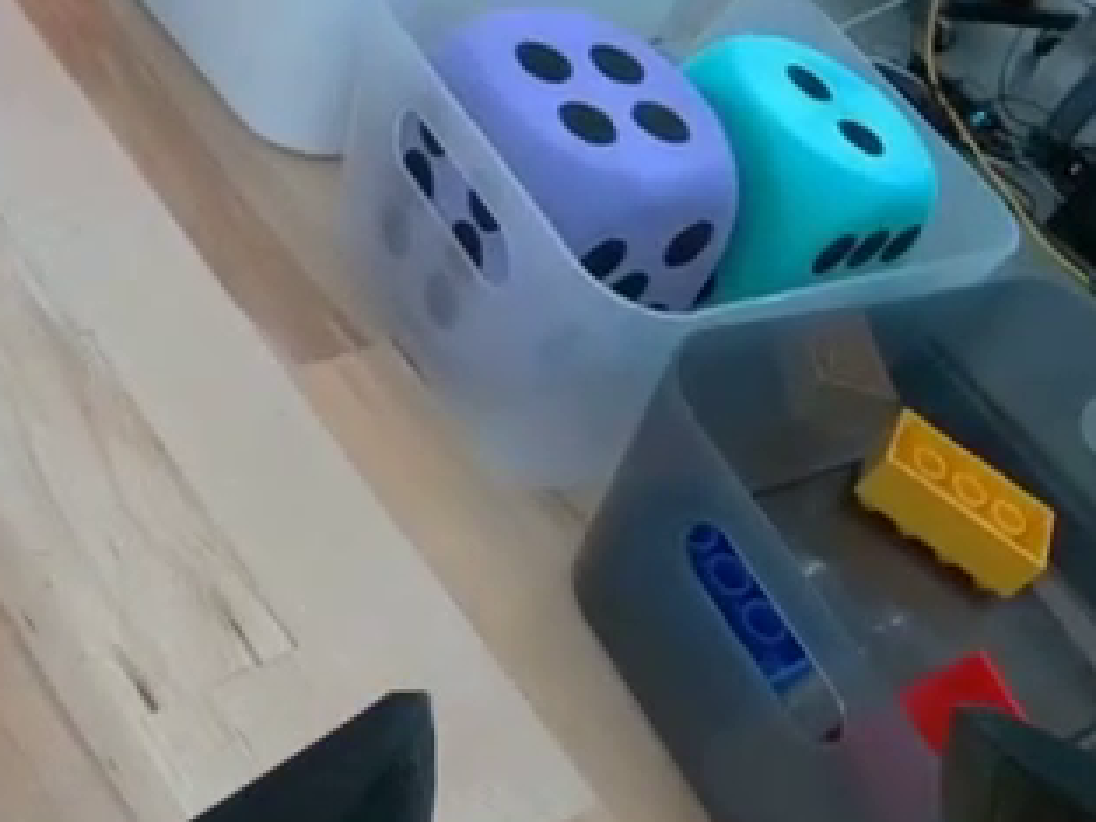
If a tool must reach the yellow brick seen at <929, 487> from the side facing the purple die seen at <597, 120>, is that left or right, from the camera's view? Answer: left
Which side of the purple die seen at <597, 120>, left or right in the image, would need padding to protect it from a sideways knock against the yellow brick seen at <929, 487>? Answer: right
